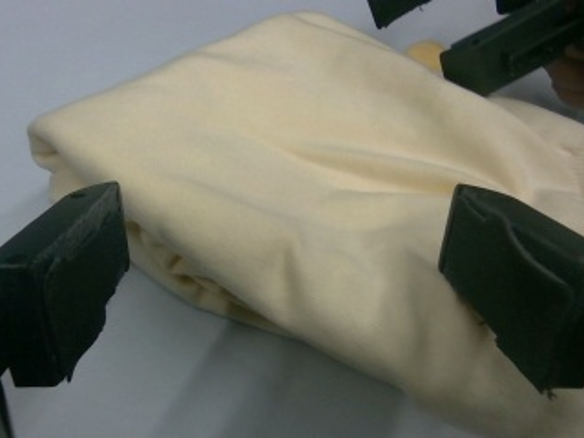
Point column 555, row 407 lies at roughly 0.083 m from the camera.
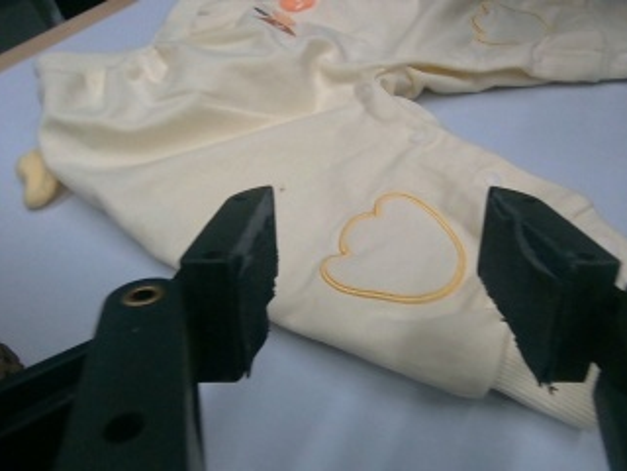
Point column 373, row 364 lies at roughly 0.162 m from the camera.
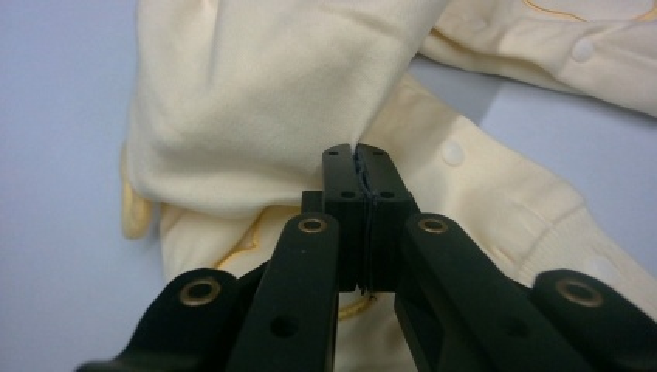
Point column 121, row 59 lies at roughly 0.193 m from the camera.
